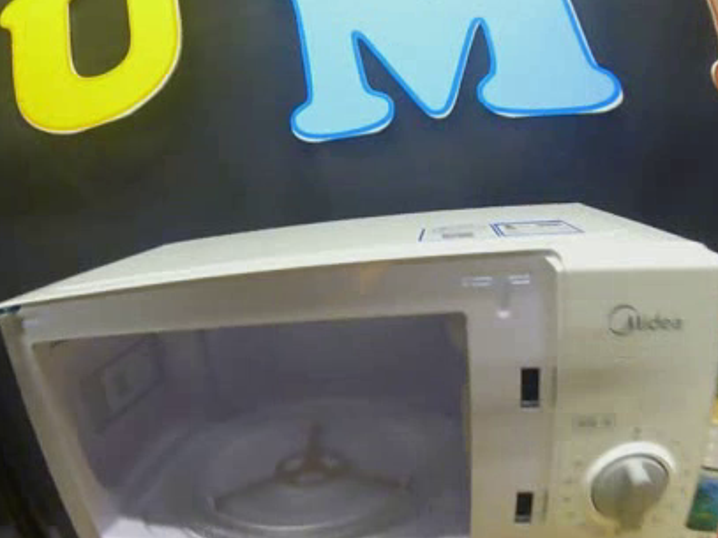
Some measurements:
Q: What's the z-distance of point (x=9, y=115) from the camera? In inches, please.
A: It's 27.3 in away.
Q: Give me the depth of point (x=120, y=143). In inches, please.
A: It's roughly 26.4 in from the lens.
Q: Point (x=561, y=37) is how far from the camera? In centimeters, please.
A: I'd say 54.3 cm.
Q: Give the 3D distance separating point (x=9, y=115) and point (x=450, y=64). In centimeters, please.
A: I get 58.6 cm.
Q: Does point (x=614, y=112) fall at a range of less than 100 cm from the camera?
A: yes
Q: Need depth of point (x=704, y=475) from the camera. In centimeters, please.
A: Its depth is about 24.4 cm.
